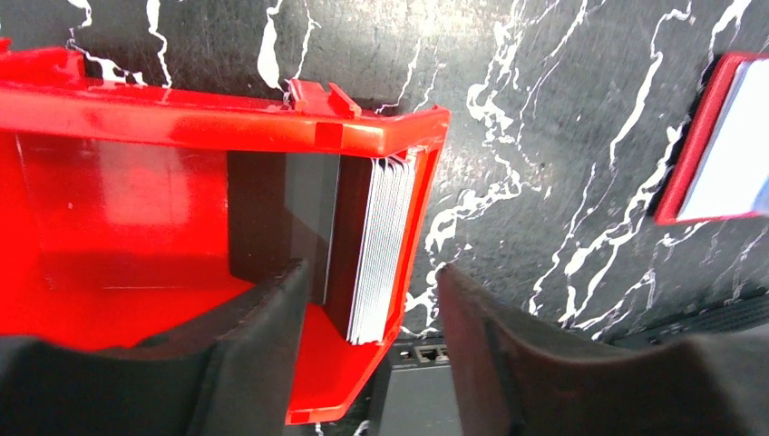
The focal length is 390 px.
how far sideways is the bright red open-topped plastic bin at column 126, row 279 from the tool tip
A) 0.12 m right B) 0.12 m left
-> B
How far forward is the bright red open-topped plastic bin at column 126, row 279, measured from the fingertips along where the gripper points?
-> 0.02 m
